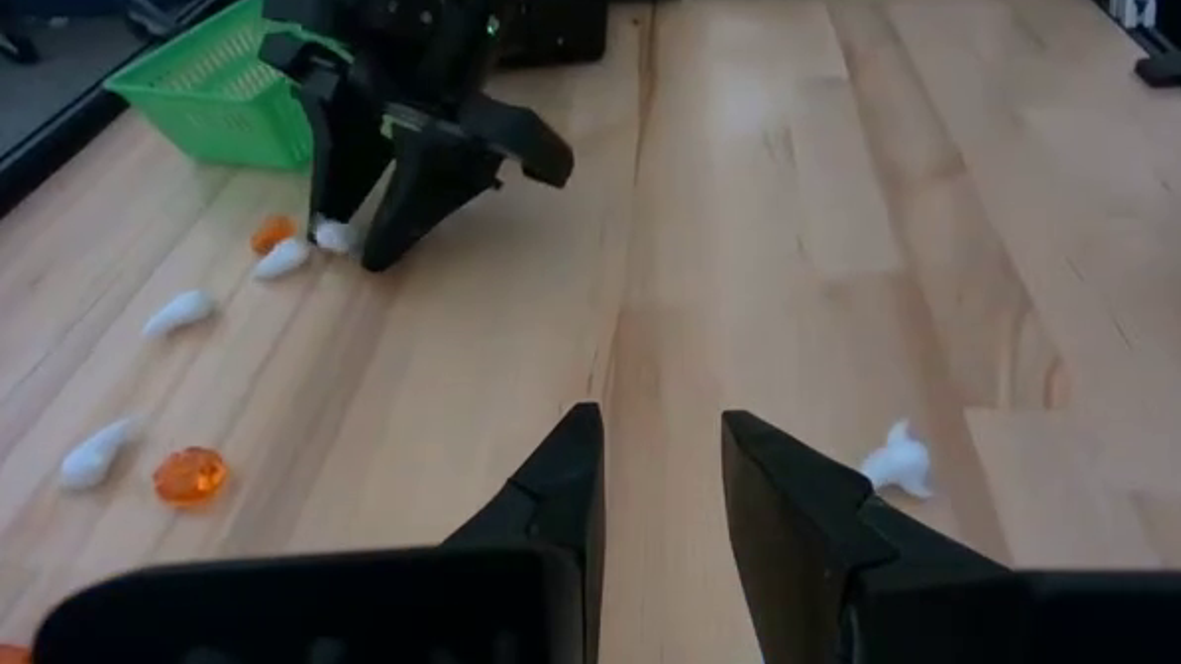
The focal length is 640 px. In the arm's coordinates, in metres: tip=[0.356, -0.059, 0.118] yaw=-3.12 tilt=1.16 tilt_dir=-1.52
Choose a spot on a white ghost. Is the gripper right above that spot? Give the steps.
White ghost: at (896, 464)
Spot straight below the gripper: below the picture
Gap right in the picture ≈ 0.074 m
Gap up in the picture ≈ 0.065 m
Picture right, in the arm's axes = (cos(yaw), sin(yaw)) = (cos(-3.12), sin(-3.12)) = (-1.000, -0.022)
Picture up, in the arm's axes = (-sin(yaw), cos(yaw)) = (0.022, -1.000)
Move = gap right × picture right + gap up × picture up = 0.074 × (-1.000, -0.022) + 0.065 × (0.022, -1.000) = (-0.073, -0.067) m
New position = tip + move = (0.356, -0.059) + (-0.073, -0.067) = (0.283, -0.126) m
Length of the move = √((-0.073)² + (-0.067)²) = 0.099 m
Lined up (within 0.02 m)? 0.099 ≥ 0.02, so no
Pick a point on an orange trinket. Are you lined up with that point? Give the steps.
Orange trinket: at (191, 474)
Spot straight below the gripper: below the picture
Gap right in the picture ≈ -0.190 m
Gap up in the picture ≈ 0.074 m
Picture right, in the arm's axes = (cos(yaw), sin(yaw)) = (cos(-3.12), sin(-3.12)) = (-1.000, -0.022)
Picture up, in the arm's axes = (-sin(yaw), cos(yaw)) = (0.022, -1.000)
Move = gap right × picture right + gap up × picture up = -0.190 × (-1.000, -0.022) + 0.074 × (0.022, -1.000) = (0.192, -0.070) m
New position = tip + move = (0.356, -0.059) + (0.192, -0.070) = (0.548, -0.129) m
Length of the move = √(0.192² + (-0.070)²) = 0.204 m
Lined up (within 0.02 m)? 0.204 ≥ 0.02, so no
